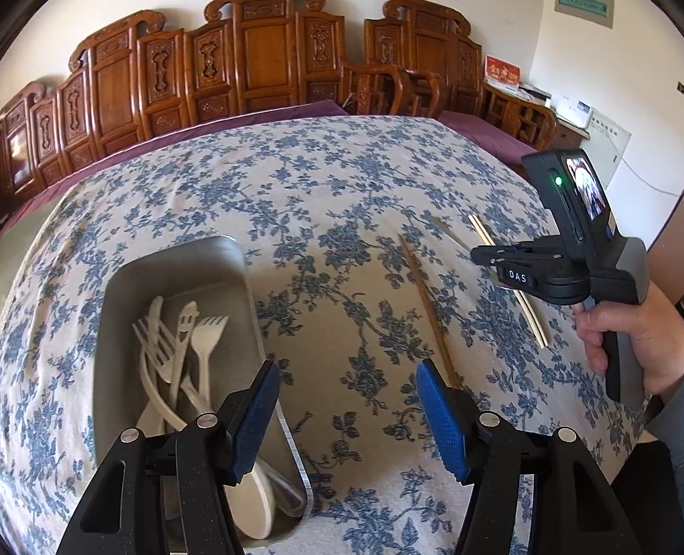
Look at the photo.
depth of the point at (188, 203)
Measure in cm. It's roughly 33.6 centimetres from the lens.
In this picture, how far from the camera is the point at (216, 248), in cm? Approximately 21.3 centimetres.
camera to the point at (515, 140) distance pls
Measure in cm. 99.3 centimetres, roughly.
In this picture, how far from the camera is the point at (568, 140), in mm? Roughly 1074 millimetres from the viewpoint.
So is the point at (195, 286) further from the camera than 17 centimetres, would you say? Yes
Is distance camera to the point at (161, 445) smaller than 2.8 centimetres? No
